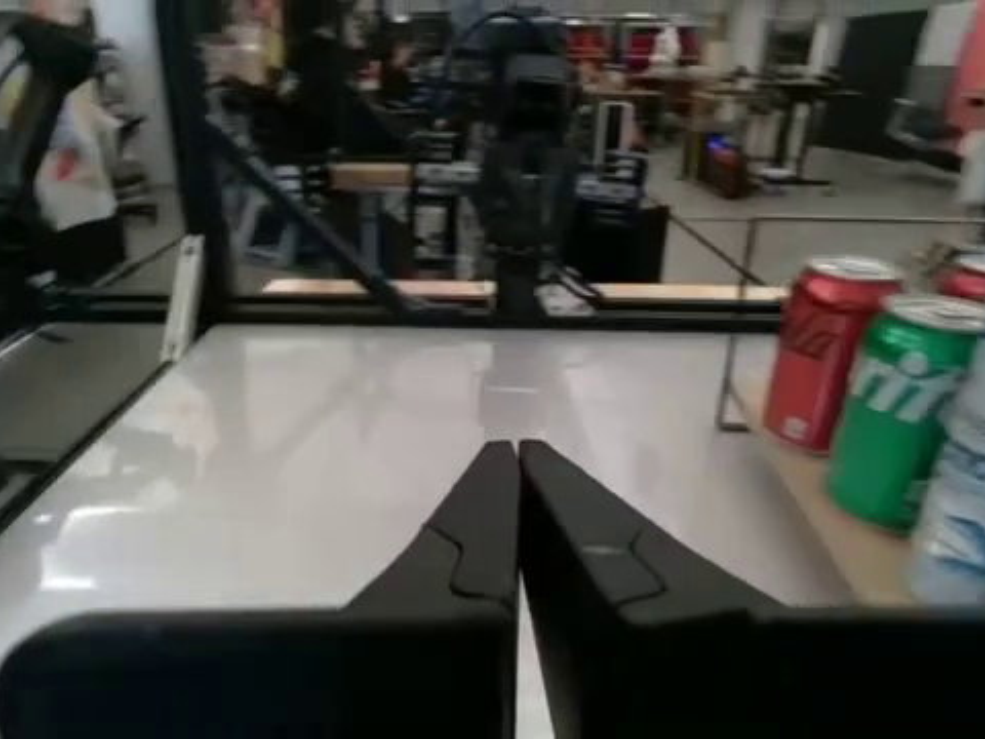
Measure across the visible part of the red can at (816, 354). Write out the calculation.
Real size ≈ 12.8 cm
Edge pixels: (780, 434), (861, 257)
Apparent size = √((861 − 780)² + (434 − 257)²) = 195 px
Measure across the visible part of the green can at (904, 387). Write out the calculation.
Real size ≈ 12.8 cm
Edge pixels: (857, 515), (939, 296)
Apparent size = √((939 − 857)² + (515 − 296)²) = 234 px
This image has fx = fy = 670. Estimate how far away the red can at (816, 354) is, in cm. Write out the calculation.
Depth = focal length × real size ÷ apparent size = 670 × 12.8 ÷ 195 = 44.0 cm
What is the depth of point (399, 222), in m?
2.173
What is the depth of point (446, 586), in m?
0.062
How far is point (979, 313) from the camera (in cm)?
34.3
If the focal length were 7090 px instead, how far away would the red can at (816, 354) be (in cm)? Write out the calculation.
Depth = focal length × real size ÷ apparent size = 7090 × 12.8 ÷ 195 = 465.4 cm
